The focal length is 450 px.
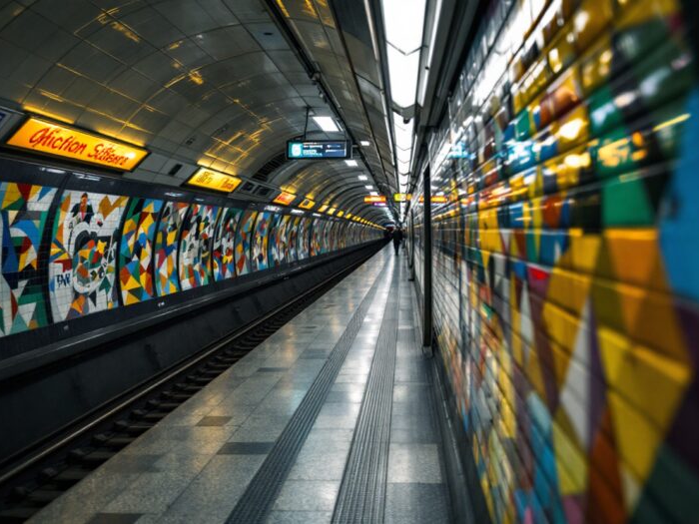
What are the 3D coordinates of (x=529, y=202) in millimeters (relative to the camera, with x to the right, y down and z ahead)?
(641, -213, 1583)

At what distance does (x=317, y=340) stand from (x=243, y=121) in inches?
189

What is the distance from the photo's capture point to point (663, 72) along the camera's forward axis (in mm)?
736

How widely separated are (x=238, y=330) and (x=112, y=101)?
20.0 feet

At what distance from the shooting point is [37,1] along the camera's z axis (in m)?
4.34

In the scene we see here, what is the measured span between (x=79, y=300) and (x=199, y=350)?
102 inches

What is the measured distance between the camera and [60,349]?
6.37 metres

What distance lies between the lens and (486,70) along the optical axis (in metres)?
2.35

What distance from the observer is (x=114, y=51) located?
18.2 feet

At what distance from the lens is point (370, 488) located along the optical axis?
11.9ft

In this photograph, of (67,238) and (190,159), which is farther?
(190,159)

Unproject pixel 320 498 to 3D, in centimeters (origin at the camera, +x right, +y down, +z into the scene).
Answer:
(-22, 183, 349)

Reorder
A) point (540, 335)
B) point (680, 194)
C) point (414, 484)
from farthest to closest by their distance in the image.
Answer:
1. point (414, 484)
2. point (540, 335)
3. point (680, 194)

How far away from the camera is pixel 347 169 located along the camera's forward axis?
55.9 ft

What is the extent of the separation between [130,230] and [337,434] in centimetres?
603

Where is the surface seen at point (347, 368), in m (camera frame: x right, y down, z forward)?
(-0.03, 1.65, 6.98)

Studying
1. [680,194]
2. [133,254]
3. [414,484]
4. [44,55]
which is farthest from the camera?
[133,254]

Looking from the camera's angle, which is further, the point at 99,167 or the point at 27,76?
the point at 99,167

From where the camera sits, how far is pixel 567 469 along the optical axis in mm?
1224

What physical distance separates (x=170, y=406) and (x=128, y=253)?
139 inches

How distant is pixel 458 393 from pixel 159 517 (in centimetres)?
247

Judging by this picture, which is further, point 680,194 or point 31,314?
point 31,314

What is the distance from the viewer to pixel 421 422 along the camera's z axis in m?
4.86
